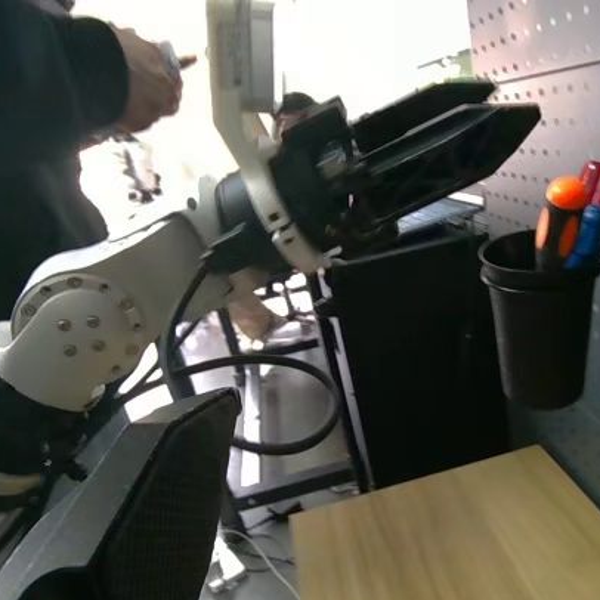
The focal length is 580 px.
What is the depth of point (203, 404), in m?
0.09
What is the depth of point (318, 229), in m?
0.25
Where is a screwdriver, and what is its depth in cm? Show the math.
Position in the image: (566, 198)
Endpoints: (547, 270), (572, 176)
Span in pixels = √((572 - 547)² + (270 - 176)²) = 97 px
Actual span ≈ 6.0 cm
Depth = focal length · actual span / span in pixels = 580 · 6.0 / 97 = 35.9 cm
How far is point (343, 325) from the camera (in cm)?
83.4
